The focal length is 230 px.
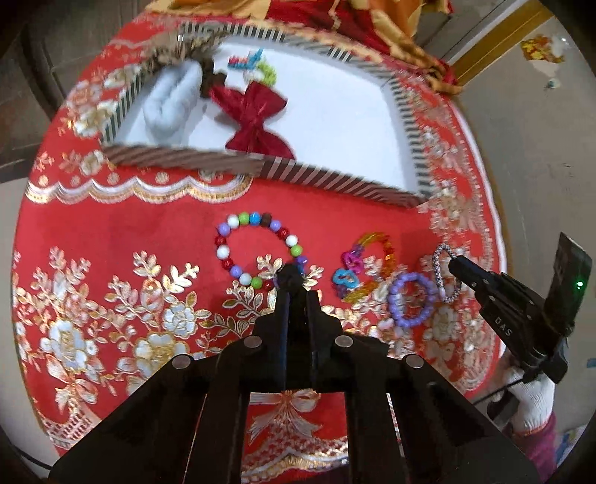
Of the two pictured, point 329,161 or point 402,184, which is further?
point 402,184

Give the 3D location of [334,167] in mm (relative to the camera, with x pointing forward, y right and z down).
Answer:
(228, 38, -77)

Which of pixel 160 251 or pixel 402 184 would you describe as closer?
pixel 160 251

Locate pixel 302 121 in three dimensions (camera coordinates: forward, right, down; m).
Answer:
(0.229, 0.006, -0.133)

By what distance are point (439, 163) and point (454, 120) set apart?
0.22 meters

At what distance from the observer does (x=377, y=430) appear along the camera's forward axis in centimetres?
3.8

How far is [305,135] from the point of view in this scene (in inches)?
8.87

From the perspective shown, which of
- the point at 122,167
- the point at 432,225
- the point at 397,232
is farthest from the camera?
the point at 432,225

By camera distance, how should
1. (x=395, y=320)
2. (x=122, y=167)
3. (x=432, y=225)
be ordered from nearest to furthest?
(x=122, y=167)
(x=395, y=320)
(x=432, y=225)

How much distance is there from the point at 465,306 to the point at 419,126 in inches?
11.63

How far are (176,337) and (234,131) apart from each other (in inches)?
7.51

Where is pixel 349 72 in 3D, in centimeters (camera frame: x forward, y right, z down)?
(28.0, 8.0, -26.4)

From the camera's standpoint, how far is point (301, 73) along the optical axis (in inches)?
9.80

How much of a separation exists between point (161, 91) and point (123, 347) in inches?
8.49

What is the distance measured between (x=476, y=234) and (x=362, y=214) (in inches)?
9.84

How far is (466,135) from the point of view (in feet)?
1.28

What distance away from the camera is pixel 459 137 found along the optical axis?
0.37m

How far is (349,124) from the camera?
0.25m

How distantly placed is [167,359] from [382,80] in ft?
1.48

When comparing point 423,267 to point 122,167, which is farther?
point 423,267

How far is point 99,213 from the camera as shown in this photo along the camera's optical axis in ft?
0.48

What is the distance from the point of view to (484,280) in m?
0.17

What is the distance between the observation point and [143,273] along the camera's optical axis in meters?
0.15
